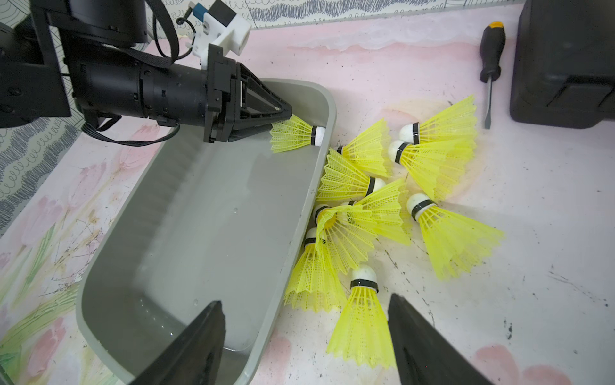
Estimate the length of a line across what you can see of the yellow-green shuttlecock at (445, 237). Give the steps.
True size ≈ 4.9 cm
Edges: (432, 266), (457, 214)
Size in the image = sqrt((457 - 432)^2 + (266 - 214)^2) = 58 px
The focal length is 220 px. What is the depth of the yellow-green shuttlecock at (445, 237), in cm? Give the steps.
Depth = focal length * true size / size in the image = 220 * 4.9 / 58 = 18.6 cm
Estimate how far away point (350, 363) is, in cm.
20.6
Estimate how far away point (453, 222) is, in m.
0.190
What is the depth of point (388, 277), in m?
0.226
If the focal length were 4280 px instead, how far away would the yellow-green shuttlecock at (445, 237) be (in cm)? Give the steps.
Depth = focal length * true size / size in the image = 4280 * 4.9 / 58 = 361.6 cm
